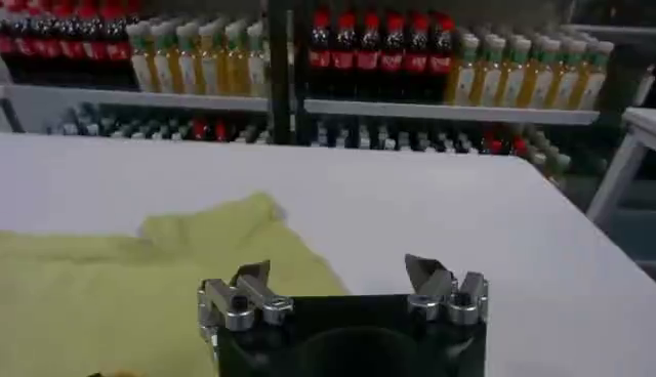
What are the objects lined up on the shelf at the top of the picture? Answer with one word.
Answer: Bottles
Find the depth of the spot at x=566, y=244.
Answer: 39.3 cm
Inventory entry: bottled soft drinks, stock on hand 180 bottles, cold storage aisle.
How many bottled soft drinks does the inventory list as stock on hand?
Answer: 180 bottles
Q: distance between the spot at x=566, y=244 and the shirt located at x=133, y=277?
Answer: 47.2 cm
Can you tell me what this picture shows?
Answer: A robot gripper is above a white table with a yellow-green cloth on it, and shelves of bottled drinks stand behind.
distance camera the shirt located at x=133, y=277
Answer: 32.7 cm
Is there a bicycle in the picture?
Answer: No, there is no bicycle in view.
